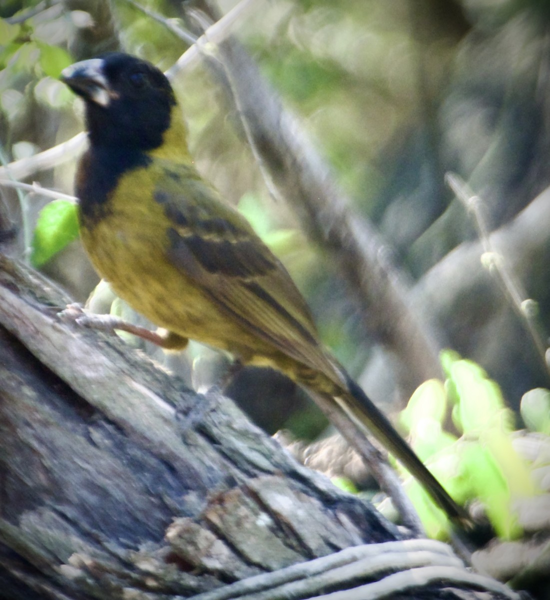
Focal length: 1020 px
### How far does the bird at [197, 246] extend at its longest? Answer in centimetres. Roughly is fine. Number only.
21

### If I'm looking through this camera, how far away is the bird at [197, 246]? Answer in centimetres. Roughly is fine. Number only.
37

